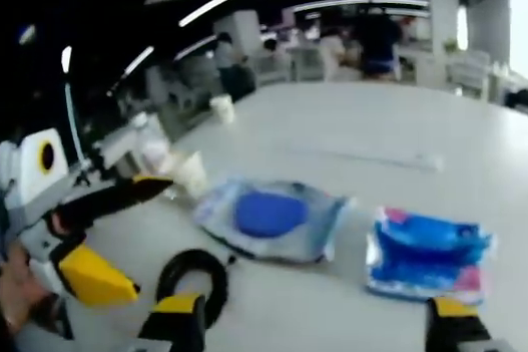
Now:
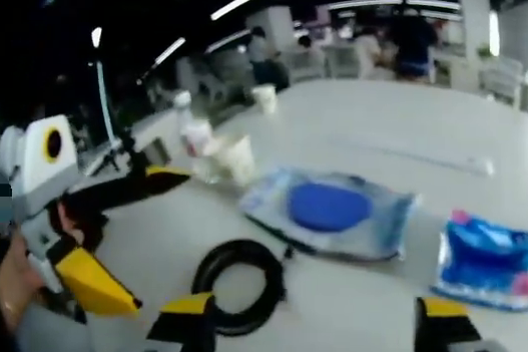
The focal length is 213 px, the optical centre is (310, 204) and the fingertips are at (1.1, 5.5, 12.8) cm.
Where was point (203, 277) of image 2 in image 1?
[165, 284]
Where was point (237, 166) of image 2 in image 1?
[191, 181]
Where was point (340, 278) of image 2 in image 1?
[276, 280]
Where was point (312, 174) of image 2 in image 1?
[257, 184]
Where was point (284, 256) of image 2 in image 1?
[228, 262]
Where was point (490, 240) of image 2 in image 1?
[428, 237]
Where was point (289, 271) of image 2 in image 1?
[232, 275]
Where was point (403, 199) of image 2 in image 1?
[338, 202]
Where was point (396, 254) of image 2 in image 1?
[322, 256]
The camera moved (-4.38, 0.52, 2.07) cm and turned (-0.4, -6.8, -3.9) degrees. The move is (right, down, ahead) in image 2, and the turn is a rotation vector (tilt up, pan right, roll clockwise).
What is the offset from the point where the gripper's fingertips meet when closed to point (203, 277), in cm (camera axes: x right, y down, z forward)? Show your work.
Same point in image 1: (165, 284)
Lens distortion: too large to triangulate
Depth ~ 20.7 cm
Right of the camera ~ -12.0 cm
Down from the camera ~ 8.2 cm
From the fingertips = (right, down, depth) - fingertips = (-12.0, 8.2, 20.7) - (1.1, 5.5, 12.8) = (-13.1, 2.7, 7.9) cm
Between the fingers? no
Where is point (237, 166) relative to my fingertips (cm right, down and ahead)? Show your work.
Same point in image 1: (191, 181)
Lens distortion: too large to triangulate
Depth ~ 29.9 cm
Right of the camera ~ -10.8 cm
Down from the camera ~ -5.5 cm
From the fingertips = (right, down, depth) - fingertips = (-10.8, -5.5, 29.9) - (1.1, 5.5, 12.8) = (-11.9, -11.0, 17.1) cm
Between the fingers? no
